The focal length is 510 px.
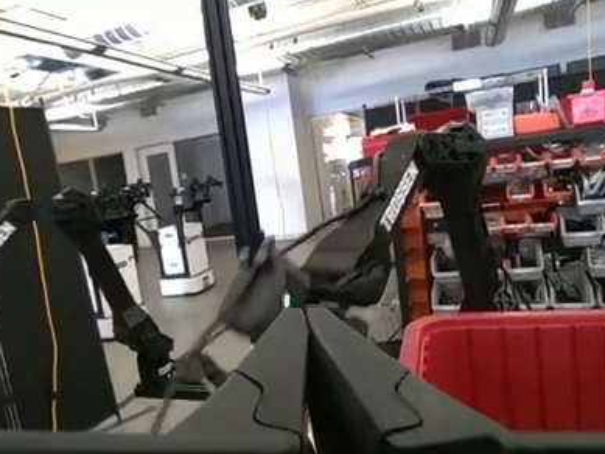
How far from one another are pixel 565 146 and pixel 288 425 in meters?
2.365

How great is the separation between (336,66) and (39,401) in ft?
12.648

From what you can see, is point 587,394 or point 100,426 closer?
point 587,394

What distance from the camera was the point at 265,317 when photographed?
391 millimetres

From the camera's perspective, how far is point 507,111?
2.220m

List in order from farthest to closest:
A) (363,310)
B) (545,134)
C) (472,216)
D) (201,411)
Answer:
(545,134) → (472,216) → (363,310) → (201,411)

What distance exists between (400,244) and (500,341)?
2.120 metres

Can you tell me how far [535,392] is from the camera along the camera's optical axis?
0.535m

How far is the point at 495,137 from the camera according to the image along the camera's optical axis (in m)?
2.233

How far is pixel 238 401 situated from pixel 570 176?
235.8 cm

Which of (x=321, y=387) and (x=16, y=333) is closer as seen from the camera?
(x=321, y=387)

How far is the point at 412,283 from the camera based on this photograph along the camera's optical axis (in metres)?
2.619

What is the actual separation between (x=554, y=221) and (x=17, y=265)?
247.0 cm

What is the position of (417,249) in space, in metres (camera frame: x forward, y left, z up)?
(2.568, -0.561, -0.115)

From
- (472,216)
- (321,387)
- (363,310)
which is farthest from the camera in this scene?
(472,216)

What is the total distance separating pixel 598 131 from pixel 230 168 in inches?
69.00

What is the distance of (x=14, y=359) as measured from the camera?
2.322 m

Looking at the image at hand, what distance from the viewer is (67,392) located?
255.9 cm

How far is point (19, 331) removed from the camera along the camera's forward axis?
235.7 centimetres

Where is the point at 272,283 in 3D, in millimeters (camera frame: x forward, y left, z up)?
(404, 25, -46)

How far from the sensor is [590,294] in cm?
213.6

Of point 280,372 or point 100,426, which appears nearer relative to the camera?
point 280,372

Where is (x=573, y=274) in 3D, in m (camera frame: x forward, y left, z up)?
(2.191, -1.112, -0.200)
